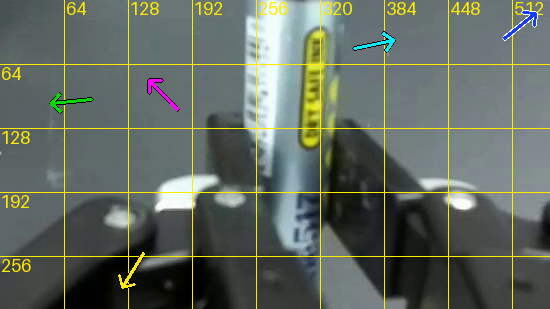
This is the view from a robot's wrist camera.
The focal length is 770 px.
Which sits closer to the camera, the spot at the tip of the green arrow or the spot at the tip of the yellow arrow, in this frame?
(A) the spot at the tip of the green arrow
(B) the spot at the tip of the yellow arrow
B
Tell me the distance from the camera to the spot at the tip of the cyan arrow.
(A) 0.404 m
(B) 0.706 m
A
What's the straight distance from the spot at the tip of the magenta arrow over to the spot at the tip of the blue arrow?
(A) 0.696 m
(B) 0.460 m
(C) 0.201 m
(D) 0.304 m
C
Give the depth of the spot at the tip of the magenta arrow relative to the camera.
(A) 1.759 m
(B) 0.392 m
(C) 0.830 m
B
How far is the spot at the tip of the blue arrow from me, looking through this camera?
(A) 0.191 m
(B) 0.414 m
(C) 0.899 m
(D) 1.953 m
B
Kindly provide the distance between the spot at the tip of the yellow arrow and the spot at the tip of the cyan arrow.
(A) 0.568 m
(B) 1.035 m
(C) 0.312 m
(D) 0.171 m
C
